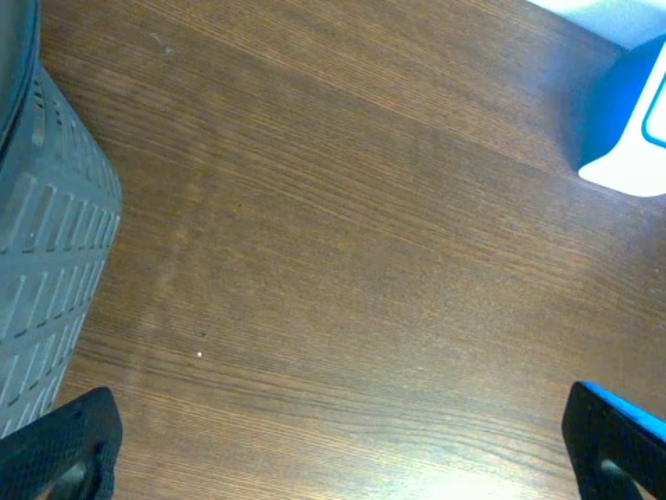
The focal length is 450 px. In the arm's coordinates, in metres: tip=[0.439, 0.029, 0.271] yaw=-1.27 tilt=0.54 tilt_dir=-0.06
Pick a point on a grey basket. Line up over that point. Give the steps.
Grey basket: at (0, 334)
Where the gripper would land: (273, 306)
Offset right in the picture: about -0.109 m
Offset up in the picture: about 0.006 m, after correcting for the viewing angle (in raw pixels, the point is below the landing spot)
Picture right, in the arm's axes = (cos(yaw), sin(yaw)) = (cos(-1.27), sin(-1.27)) = (0.296, -0.955)
Picture up, in the arm's axes = (-sin(yaw), cos(yaw)) = (0.955, 0.296)
Move = offset right * picture right + offset up * picture up = -0.109 * (0.296, -0.955) + 0.006 * (0.955, 0.296) = (-0.027, 0.106) m
Goal = tip + move = (0.439, 0.029) + (-0.027, 0.106) = (0.412, 0.135) m
Length of the move = sqrt((-0.027)^2 + 0.106^2) = 0.109 m
Lined up to begin with (within 0.02 m)? 0.109 >= 0.02, so no
